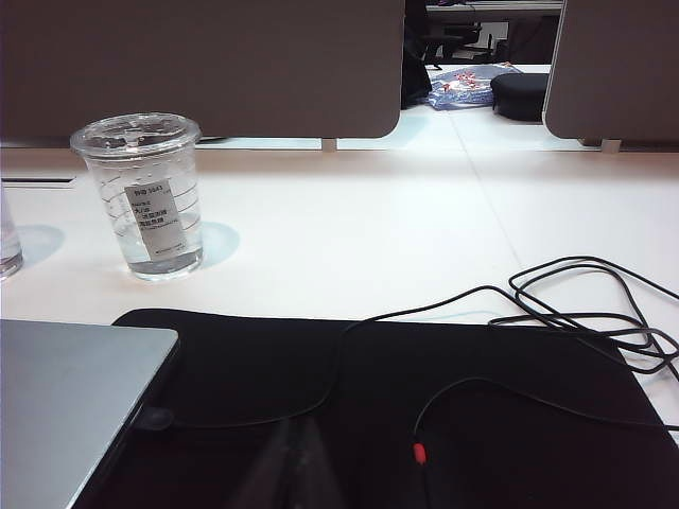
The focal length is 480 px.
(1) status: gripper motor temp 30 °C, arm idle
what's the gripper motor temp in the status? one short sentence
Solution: The gripper motor temp is 30 °C.
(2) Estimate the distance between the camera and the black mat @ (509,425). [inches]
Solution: 10.7 in
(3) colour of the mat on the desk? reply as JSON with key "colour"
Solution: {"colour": "black"}
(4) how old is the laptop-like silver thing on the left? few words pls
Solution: Can't tell from the photo.
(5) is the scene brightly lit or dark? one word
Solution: Bright
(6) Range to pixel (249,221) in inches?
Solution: 20.4 in
